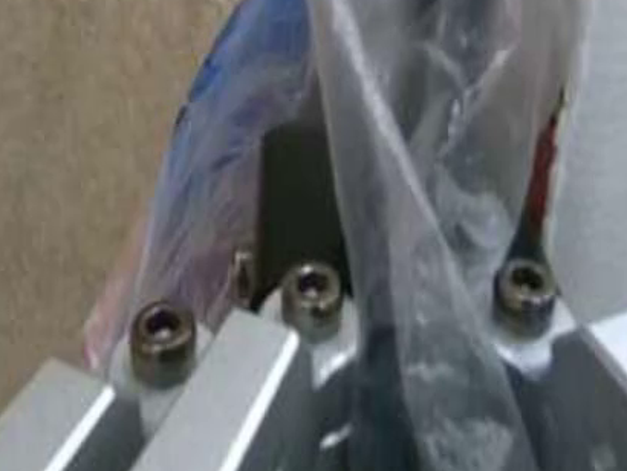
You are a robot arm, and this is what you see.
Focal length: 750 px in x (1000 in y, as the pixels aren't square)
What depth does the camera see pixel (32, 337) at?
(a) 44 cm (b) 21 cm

(a)

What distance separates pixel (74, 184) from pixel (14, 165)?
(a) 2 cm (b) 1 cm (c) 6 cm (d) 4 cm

(d)

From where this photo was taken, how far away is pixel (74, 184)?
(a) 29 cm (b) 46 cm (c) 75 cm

(b)

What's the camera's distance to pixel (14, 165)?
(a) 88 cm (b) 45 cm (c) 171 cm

(b)

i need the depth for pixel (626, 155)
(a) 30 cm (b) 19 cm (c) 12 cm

(c)

